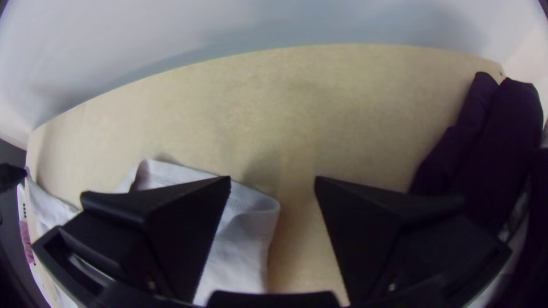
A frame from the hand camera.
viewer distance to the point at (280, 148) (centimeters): 12.6
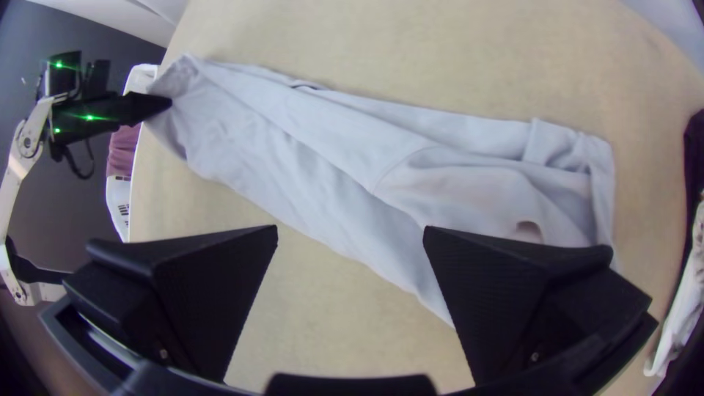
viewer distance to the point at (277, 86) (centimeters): 24.4
